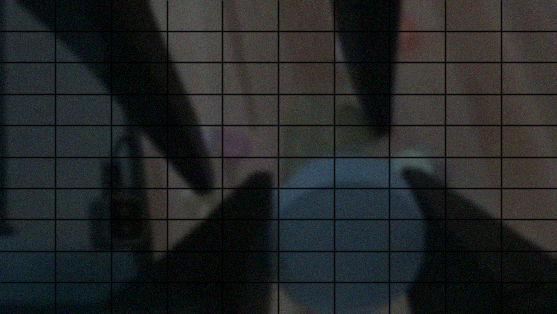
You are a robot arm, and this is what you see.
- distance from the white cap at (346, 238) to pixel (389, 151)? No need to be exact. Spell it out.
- Thirty-five centimetres.
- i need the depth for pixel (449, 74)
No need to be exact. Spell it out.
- Forty-one centimetres.
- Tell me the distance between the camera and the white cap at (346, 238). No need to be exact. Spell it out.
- Nine centimetres.
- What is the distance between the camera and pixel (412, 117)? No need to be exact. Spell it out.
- Forty-two centimetres.
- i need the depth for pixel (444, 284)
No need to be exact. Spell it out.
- Eight centimetres.
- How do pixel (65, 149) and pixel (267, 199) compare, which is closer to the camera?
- Pixel (267, 199).
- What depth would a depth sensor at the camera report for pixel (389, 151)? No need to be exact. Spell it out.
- Forty-three centimetres.
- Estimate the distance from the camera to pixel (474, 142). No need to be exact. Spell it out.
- Thirty-nine centimetres.
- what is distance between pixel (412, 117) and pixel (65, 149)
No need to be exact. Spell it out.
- One hundred sixty-nine centimetres.
